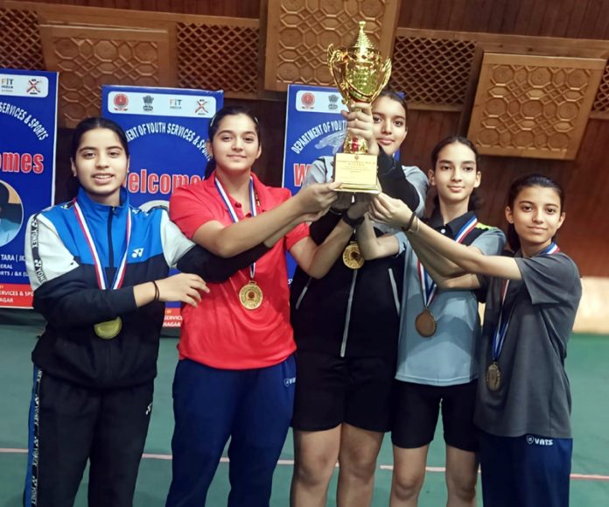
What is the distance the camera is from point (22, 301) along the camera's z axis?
5082mm

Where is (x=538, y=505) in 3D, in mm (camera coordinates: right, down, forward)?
(750, 807, 2061)

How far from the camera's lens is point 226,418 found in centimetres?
205

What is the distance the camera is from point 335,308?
218cm

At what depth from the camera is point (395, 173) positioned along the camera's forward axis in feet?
7.11

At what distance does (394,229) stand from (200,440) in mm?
961

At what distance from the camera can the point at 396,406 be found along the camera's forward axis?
2.25 metres

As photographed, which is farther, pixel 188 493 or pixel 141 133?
pixel 141 133

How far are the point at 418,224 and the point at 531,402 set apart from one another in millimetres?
668

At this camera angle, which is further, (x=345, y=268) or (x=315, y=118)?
(x=315, y=118)

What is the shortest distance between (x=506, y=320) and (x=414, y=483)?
2.17 ft

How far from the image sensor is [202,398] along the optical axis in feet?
6.61

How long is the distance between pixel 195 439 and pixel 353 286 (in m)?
0.72

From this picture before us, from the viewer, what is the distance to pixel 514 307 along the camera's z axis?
2.09 metres

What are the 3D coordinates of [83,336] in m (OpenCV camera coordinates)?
(-0.65, 0.24, 1.89)

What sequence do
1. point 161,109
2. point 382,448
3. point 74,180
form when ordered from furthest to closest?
point 161,109 → point 382,448 → point 74,180

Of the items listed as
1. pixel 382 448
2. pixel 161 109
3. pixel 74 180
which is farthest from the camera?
pixel 161 109

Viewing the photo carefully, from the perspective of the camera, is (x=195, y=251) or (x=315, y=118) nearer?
(x=195, y=251)

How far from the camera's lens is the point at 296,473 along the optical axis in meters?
2.28

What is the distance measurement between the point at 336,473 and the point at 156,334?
1.61m

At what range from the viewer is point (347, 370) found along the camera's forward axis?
7.29ft

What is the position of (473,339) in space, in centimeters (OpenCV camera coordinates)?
(58, 29, 221)

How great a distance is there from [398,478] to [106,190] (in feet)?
4.54
